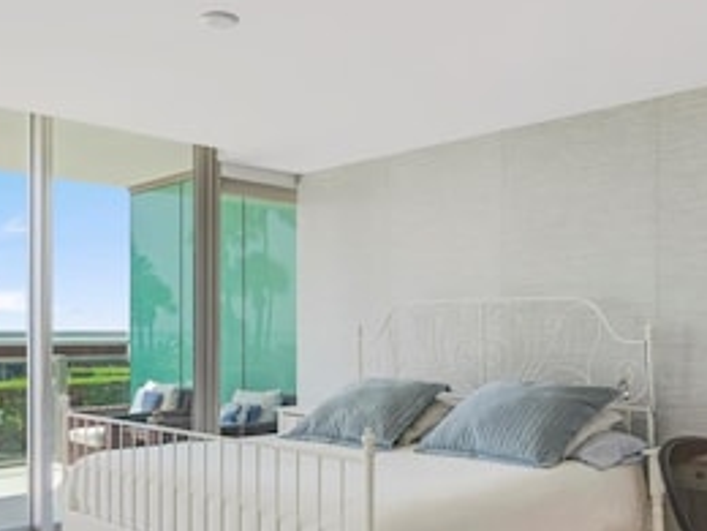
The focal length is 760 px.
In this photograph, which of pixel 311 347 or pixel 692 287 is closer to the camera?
pixel 692 287

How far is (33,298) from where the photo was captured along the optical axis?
4.48 meters

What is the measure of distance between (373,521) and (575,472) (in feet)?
4.01

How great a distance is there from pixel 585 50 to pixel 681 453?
176cm

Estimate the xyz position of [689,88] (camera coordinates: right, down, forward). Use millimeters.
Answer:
(1605, -825, 3708)

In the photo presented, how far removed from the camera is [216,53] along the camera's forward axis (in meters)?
3.28

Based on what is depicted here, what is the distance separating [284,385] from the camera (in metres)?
5.64

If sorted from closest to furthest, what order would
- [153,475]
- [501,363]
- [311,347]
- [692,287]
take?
[153,475], [692,287], [501,363], [311,347]

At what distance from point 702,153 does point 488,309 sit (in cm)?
141

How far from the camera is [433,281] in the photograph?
4.74 metres

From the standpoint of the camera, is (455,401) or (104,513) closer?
(104,513)

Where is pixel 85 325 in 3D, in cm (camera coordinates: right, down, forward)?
(-168, 39, 471)

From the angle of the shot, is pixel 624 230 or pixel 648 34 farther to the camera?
pixel 624 230

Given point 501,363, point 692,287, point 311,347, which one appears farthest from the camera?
point 311,347

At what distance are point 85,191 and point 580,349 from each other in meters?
3.13

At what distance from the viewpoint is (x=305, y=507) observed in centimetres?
247

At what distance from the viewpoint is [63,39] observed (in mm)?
3121

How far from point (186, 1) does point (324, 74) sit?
90cm

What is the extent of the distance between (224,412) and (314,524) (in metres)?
2.93

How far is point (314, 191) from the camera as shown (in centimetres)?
555

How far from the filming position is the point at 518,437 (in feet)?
10.8

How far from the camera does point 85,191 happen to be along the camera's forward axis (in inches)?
188

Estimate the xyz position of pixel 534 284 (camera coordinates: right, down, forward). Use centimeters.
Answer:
(102, 12, 426)
